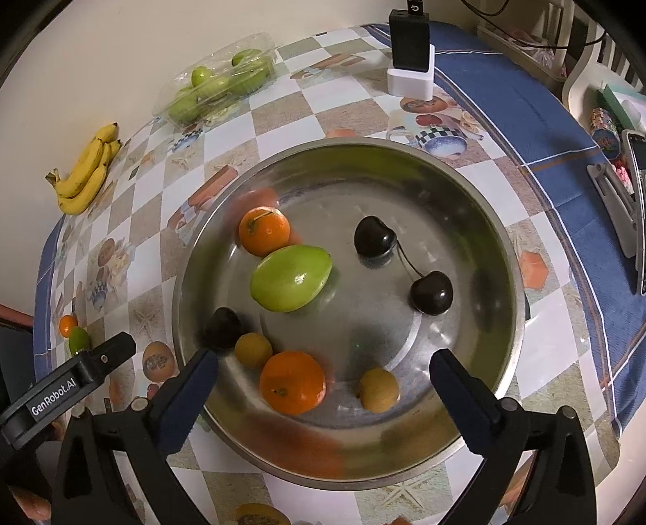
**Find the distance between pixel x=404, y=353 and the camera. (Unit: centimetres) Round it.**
15 centimetres, roughly.

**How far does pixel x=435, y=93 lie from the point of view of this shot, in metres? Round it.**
Roughly 0.21 metres.

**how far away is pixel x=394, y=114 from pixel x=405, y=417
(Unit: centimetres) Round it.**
~26 centimetres

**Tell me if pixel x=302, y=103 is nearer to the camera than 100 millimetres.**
no

